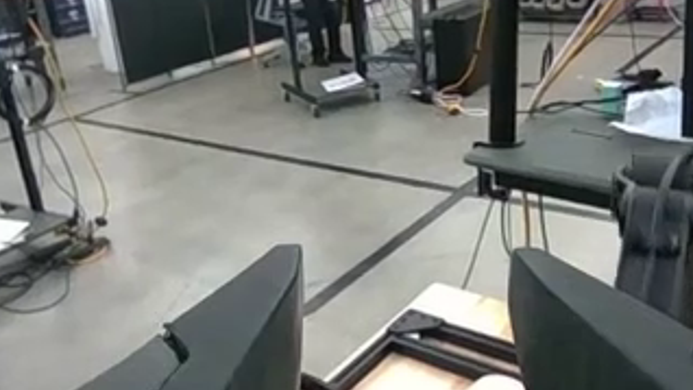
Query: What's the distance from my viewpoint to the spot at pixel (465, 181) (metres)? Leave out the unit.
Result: 3.69
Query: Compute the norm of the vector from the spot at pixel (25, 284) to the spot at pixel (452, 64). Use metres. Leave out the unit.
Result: 3.07
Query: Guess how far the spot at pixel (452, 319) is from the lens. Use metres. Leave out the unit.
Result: 1.03
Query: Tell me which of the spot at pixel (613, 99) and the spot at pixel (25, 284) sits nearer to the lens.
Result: spot at pixel (613, 99)
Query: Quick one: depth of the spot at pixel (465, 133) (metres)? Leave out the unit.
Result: 4.32
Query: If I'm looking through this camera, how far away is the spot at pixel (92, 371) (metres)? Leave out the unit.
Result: 2.53
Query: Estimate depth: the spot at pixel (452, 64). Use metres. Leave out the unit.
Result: 4.89
